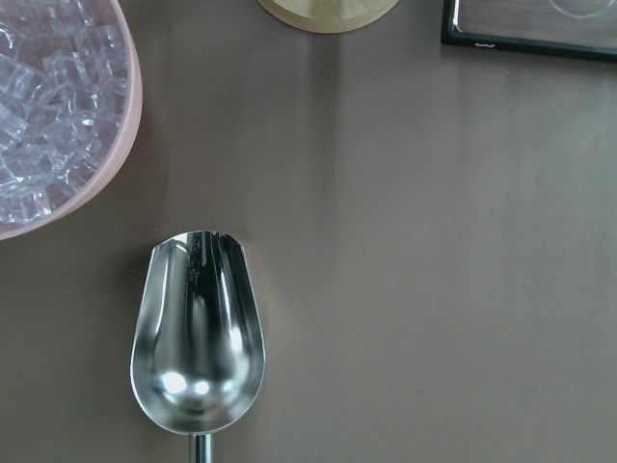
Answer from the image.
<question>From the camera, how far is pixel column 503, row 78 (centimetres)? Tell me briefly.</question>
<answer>The distance from the camera to pixel column 503, row 78 is 37.1 centimeters.</answer>
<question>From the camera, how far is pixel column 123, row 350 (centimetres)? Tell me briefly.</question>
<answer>The distance from the camera to pixel column 123, row 350 is 36.0 centimeters.</answer>
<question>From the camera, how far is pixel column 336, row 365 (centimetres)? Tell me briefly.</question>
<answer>The distance from the camera to pixel column 336, row 365 is 36.8 centimeters.</answer>
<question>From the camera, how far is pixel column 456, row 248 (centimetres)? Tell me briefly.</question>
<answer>The distance from the camera to pixel column 456, row 248 is 37.2 centimeters.</answer>
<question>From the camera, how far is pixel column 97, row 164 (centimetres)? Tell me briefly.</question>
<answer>The distance from the camera to pixel column 97, row 164 is 29.4 centimeters.</answer>
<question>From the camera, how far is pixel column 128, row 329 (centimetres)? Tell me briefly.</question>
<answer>The distance from the camera to pixel column 128, row 329 is 36.0 centimeters.</answer>
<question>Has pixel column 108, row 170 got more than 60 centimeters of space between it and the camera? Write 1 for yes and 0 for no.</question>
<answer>0</answer>
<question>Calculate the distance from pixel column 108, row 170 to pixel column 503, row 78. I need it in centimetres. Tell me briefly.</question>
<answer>The real-world distance between pixel column 108, row 170 and pixel column 503, row 78 is approximately 31.5 centimeters.</answer>
